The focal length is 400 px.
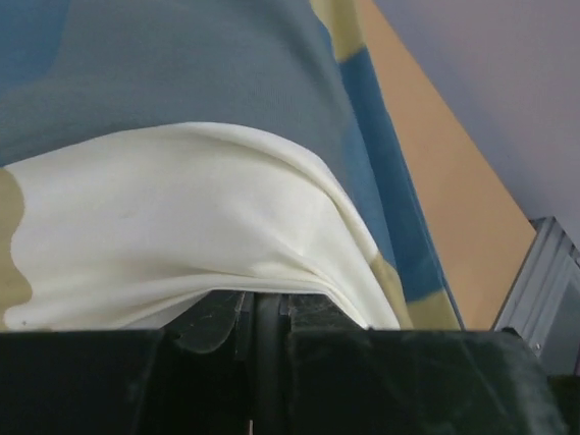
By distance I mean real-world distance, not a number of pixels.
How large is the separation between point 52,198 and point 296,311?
134 mm

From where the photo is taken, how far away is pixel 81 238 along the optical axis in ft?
0.54

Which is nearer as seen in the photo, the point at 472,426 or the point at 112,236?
the point at 472,426

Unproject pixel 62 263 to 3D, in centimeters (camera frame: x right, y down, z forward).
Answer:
(-9.4, 1.9, 16.3)

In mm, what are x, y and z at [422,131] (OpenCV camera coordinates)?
(172, -111, 516)

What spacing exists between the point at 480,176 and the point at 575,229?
7.06 inches

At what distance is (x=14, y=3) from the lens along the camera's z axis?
197mm

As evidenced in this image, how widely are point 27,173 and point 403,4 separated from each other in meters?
0.51

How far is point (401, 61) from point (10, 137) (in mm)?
472

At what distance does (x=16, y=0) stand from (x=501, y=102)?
535 mm

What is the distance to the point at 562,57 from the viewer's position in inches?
17.81

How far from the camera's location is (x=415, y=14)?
0.52 m

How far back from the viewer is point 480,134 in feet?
1.89

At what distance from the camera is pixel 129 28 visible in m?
0.21

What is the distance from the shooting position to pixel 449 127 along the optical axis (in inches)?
21.49

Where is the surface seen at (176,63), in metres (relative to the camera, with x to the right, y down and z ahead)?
(-0.059, -0.081, 0.207)

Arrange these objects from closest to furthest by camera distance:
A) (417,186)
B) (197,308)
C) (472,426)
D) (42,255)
1. (472,426)
2. (197,308)
3. (42,255)
4. (417,186)

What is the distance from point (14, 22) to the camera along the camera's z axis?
0.20 m

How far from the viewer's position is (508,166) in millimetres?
584

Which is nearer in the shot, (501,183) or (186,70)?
(186,70)

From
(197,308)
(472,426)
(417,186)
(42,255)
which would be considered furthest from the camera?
(417,186)

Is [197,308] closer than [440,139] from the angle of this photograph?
Yes

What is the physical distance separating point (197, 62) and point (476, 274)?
451 millimetres
